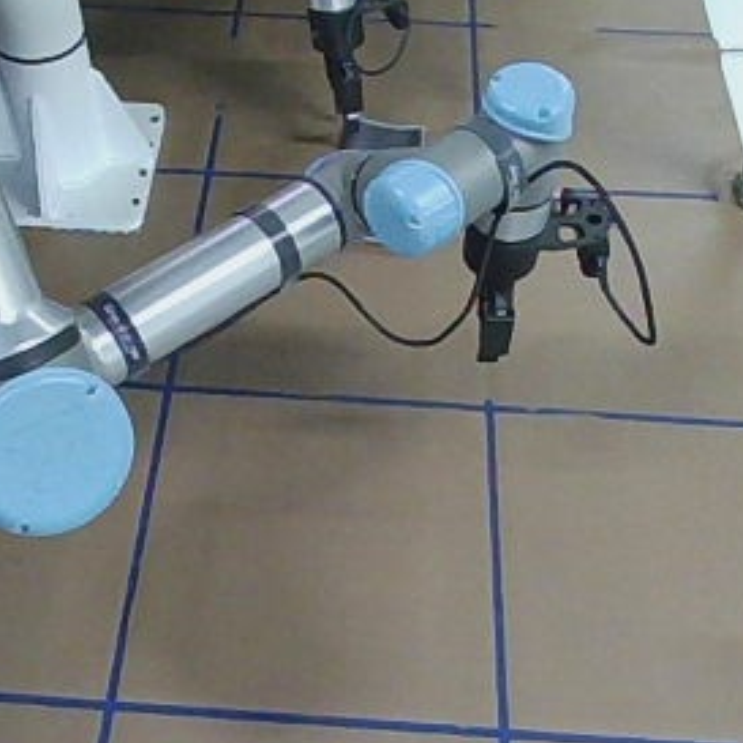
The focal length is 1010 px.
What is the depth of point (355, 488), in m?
1.172
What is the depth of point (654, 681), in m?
1.039
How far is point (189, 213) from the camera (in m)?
1.437
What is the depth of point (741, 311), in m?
1.327
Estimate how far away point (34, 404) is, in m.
0.634
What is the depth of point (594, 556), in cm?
112.1
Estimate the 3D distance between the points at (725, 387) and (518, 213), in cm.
50.9
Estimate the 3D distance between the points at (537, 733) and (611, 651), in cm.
12.3
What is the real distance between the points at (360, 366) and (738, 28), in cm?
116.0
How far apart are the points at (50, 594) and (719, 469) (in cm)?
78.3
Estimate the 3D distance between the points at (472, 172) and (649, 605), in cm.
53.8
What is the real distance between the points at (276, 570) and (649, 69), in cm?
107.4
